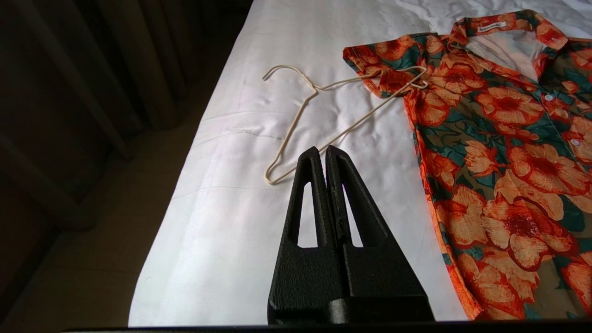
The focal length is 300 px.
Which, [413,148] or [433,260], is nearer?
[433,260]

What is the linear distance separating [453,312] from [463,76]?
0.457m

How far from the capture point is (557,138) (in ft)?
1.538

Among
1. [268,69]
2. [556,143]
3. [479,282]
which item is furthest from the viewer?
[268,69]

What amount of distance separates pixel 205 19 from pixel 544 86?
177.2 centimetres

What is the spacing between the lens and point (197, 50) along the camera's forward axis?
1561 millimetres

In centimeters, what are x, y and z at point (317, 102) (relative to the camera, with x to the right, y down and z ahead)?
(4.0, -12.3, 53.2)

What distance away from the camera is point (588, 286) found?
0.316m

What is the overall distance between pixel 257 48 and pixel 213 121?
0.815ft

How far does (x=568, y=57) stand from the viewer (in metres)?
0.595

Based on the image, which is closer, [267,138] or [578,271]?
[578,271]

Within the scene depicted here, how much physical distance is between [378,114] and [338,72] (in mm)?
141

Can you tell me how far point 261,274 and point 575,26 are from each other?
911 mm

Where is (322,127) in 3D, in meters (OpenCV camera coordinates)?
(0.044, -0.072, 0.489)

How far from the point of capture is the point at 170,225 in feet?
1.187

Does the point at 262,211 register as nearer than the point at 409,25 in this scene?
Yes

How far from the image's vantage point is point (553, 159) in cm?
43.9

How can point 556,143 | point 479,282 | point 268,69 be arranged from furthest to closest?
1. point 268,69
2. point 556,143
3. point 479,282

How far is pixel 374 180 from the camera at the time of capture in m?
0.416

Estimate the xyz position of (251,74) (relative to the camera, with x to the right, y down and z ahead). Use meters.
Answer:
(-0.085, -0.190, 0.583)

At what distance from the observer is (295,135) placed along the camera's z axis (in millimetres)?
474

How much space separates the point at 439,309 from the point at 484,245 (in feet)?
0.334

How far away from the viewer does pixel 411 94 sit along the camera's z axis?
534mm
